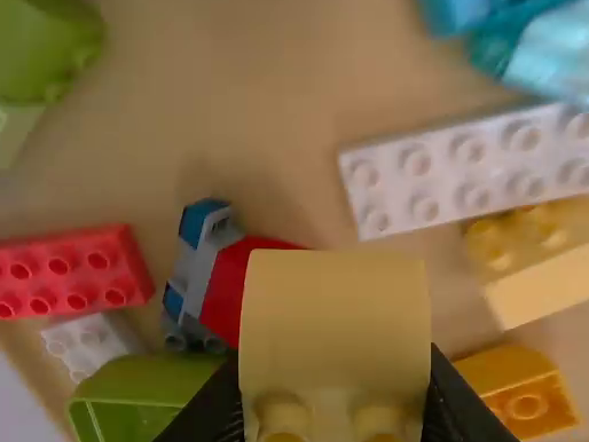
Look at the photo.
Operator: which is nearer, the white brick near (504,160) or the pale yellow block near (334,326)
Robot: pale yellow block
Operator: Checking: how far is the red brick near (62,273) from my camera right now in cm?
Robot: 18.1
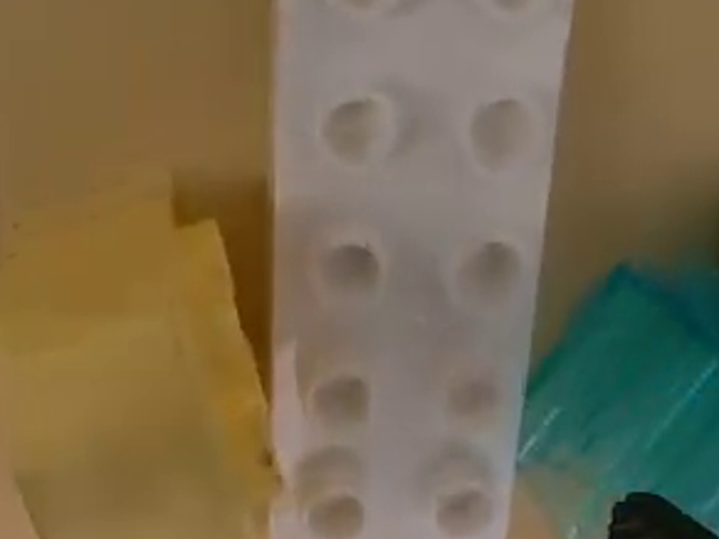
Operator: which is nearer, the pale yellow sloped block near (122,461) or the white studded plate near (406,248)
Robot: pale yellow sloped block
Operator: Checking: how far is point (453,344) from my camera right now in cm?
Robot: 12.2
